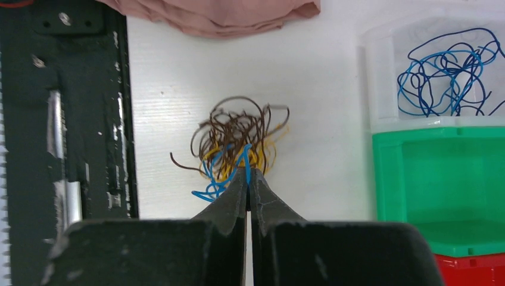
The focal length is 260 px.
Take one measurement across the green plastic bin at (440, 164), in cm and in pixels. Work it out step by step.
Physical size ≈ 11.9 cm
Edges: (438, 128), (440, 254)
Size in the image = sqrt((440 - 438)^2 + (254 - 128)^2) = 126 px
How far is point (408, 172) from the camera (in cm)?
31.7
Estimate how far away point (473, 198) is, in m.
0.326
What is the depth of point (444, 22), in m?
0.265
